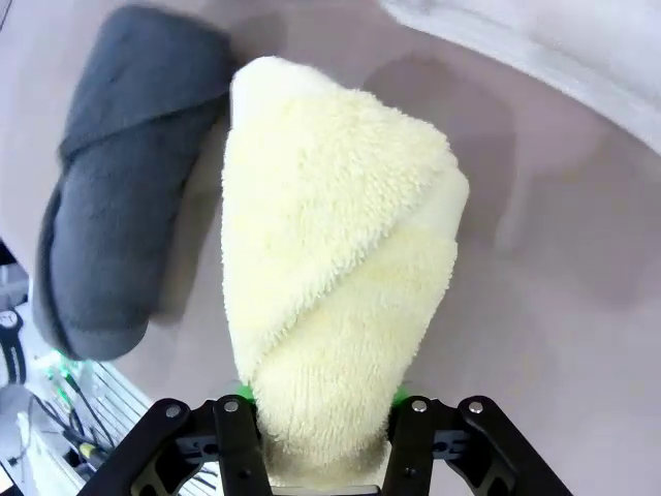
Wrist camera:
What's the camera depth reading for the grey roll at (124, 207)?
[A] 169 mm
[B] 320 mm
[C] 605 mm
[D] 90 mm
[A]
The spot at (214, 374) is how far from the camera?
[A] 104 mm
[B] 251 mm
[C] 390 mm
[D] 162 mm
[B]
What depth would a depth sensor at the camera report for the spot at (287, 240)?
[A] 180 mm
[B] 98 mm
[B]
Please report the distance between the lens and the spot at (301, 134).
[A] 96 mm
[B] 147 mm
[A]
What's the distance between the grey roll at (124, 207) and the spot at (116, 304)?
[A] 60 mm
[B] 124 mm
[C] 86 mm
[A]
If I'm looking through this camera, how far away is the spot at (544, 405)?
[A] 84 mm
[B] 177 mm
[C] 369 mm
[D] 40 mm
[B]
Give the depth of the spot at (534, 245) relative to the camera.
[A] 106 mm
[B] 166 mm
[B]
